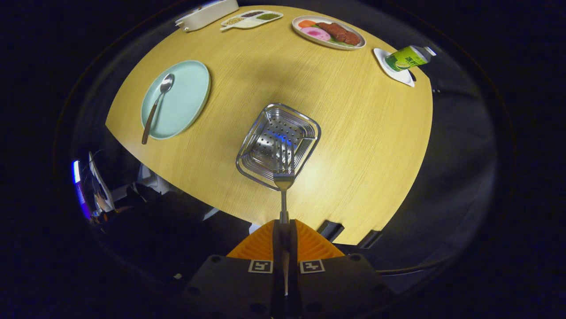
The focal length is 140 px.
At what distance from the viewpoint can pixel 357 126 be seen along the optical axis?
0.253 m

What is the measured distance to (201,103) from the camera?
20.7cm

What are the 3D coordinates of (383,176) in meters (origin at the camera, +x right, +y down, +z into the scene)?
(0.218, 0.029, 0.275)

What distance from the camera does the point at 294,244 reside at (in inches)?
3.69

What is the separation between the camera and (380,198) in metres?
0.284

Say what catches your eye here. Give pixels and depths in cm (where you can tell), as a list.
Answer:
- pale green plate (185, 95): 21.7 cm
- metal spoon (156, 106)
- metal fork (283, 170)
- round wooden table (353, 133): 25.4 cm
- small white saucer (381, 57)
- wire cutlery holder (305, 128)

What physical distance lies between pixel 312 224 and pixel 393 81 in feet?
1.510

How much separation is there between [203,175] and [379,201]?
0.392 meters

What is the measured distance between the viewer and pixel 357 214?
0.285m

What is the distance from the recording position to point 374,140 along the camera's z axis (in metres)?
0.259

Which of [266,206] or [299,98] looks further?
[266,206]

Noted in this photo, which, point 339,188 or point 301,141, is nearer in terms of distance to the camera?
point 301,141

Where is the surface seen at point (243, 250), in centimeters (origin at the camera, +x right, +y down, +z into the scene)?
(-3.1, 6.9, 8.2)

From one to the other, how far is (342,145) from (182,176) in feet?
1.073

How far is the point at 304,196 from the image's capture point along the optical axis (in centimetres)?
26.8

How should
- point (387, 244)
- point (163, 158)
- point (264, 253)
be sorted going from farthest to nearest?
point (387, 244)
point (163, 158)
point (264, 253)

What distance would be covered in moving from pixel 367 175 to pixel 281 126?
0.675ft

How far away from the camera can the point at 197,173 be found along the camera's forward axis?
246 mm
